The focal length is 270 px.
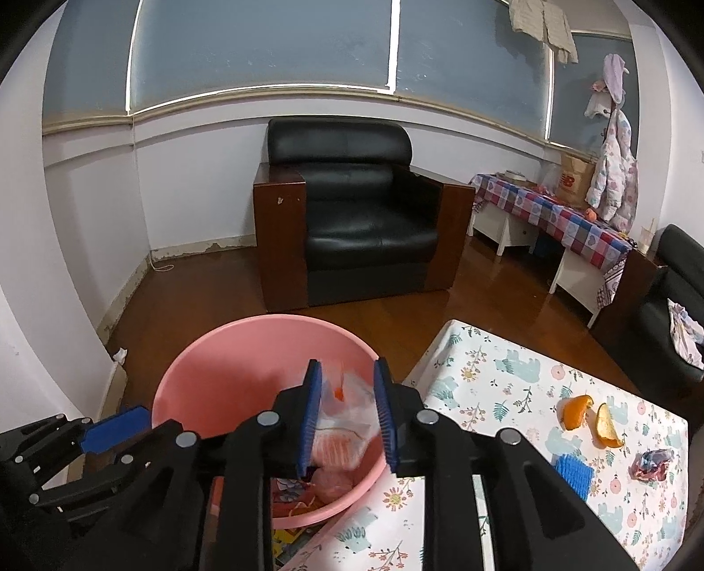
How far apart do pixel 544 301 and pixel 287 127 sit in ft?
5.662

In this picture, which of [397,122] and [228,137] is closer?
[228,137]

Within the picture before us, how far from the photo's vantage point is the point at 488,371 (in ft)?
0.927

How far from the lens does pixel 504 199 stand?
1.606m

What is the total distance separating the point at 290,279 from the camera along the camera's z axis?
1.033 metres

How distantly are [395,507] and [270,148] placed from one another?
1.438 meters

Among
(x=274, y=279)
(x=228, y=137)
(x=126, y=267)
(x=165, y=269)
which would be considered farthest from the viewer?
(x=165, y=269)

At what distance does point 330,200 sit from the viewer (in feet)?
4.373

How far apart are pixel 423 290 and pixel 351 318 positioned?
0.394m

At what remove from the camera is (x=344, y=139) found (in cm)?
130.1

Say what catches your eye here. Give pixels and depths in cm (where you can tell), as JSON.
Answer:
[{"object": "floral cloth", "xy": [505, 388], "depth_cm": 26.2}, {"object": "checked-cloth bench", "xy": [560, 215], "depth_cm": 119.7}, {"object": "black armchair", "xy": [363, 219], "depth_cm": 114.1}, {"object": "blue foam net", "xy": [572, 474]}, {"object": "pink basin", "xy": [261, 320], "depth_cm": 29.1}, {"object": "purple-red wrapper", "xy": [652, 462]}]

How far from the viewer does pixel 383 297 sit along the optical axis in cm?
124.7

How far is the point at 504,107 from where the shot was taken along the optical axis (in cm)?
153.9

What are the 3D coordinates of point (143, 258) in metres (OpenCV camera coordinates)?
(-1.281, -0.184, 1.314)

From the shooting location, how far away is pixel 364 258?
1038 millimetres

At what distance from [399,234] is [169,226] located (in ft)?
4.586

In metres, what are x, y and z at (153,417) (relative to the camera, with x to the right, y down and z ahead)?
(-0.170, 0.111, 0.167)

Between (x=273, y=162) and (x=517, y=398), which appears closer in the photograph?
(x=517, y=398)
